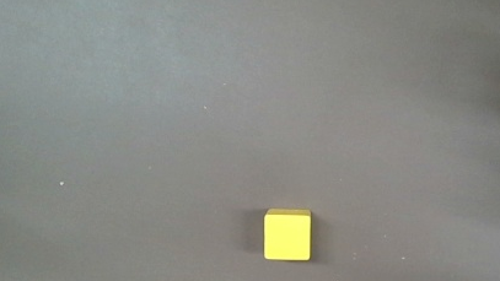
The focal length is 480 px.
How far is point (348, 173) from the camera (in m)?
0.551
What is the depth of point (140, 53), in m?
0.532
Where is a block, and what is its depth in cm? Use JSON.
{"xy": [289, 227], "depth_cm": 50.6}
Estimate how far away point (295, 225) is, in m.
0.505
